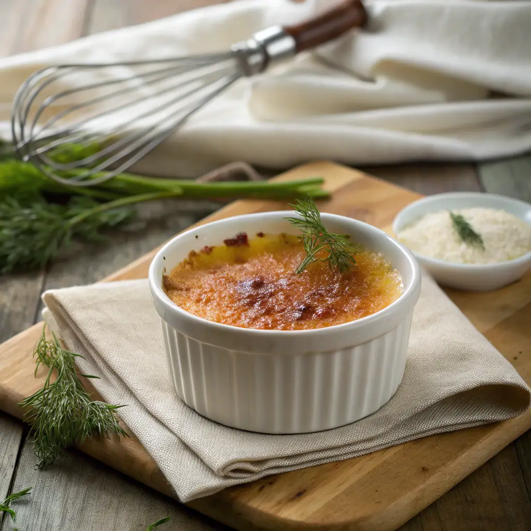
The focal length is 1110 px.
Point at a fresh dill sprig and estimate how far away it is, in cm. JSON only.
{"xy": [65, 405], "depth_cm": 41.6}
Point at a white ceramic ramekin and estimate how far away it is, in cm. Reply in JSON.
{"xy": [281, 355], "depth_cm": 38.9}
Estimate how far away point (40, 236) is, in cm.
56.6
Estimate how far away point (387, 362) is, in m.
0.41
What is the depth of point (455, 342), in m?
0.45
